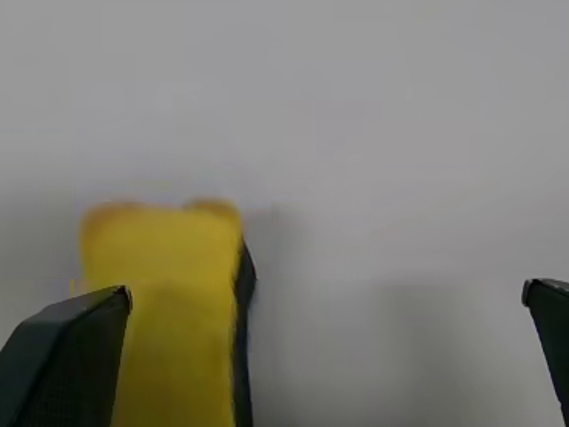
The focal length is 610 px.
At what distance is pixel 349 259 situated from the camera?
14.2cm

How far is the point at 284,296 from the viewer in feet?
0.452

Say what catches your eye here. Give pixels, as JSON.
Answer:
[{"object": "eraser", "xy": [167, 395]}]

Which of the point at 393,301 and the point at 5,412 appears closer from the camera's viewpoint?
the point at 5,412

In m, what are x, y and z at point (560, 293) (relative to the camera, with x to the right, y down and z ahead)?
(0.042, 0.012, 0.094)

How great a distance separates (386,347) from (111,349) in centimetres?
6.3

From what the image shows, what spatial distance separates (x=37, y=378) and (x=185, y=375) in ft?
0.154

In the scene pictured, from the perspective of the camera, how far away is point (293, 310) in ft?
0.447

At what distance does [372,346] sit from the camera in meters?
0.131

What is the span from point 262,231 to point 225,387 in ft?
0.150

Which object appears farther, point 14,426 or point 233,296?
point 233,296

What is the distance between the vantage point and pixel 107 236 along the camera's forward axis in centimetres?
12.2

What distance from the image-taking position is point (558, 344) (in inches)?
3.66

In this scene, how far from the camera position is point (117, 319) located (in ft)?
0.313

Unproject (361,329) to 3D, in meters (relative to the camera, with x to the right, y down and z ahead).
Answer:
(0.017, 0.026, 0.133)

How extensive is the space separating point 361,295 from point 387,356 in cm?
1.5

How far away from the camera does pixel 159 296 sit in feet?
0.384
